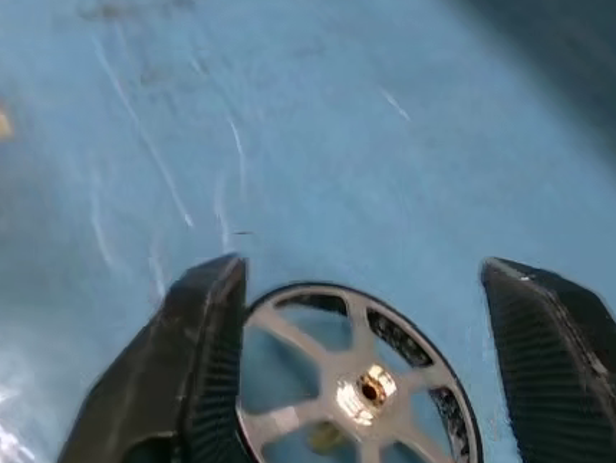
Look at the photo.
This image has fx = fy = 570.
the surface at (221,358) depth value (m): 0.077
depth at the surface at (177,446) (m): 0.063
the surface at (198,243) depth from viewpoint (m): 0.214
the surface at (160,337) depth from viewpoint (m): 0.074
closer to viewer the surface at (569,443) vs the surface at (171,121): surface at (569,443)
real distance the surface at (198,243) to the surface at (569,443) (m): 0.161
